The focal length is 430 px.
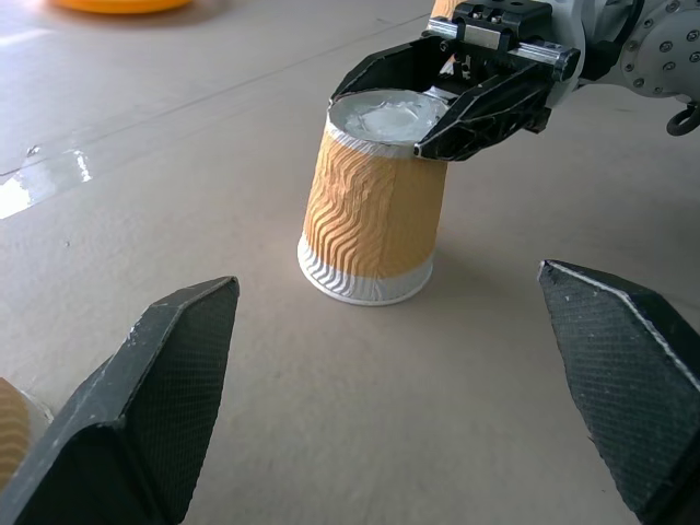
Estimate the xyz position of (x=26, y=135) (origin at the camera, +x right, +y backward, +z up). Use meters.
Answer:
(-0.215, -0.286, 0.085)

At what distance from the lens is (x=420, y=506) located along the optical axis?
0.151 meters

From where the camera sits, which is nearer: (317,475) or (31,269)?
(317,475)

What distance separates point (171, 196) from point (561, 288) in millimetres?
229

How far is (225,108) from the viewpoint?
0.338m

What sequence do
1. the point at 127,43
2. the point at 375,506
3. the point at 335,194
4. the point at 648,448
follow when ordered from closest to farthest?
the point at 648,448
the point at 375,506
the point at 335,194
the point at 127,43

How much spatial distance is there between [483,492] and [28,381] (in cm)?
17.8

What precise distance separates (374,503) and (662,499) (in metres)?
0.106

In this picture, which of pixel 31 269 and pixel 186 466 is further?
pixel 31 269

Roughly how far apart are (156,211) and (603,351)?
0.234 metres

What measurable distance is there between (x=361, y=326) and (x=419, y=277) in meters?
0.042

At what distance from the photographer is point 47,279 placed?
20.4 cm

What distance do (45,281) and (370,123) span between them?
0.551 feet

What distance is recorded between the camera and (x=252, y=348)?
0.621 feet

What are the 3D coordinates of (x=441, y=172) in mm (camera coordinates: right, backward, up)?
(41, -195, 40)

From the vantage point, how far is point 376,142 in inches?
6.84

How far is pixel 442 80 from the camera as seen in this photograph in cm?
23.6

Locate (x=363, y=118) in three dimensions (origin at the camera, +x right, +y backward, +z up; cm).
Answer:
(0.6, -18.7, 6.2)

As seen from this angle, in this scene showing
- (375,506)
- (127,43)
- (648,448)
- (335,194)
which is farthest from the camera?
(127,43)

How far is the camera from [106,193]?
0.833 feet

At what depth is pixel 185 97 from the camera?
34.4 cm

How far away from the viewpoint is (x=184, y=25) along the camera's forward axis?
45.5 centimetres

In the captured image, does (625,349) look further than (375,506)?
No
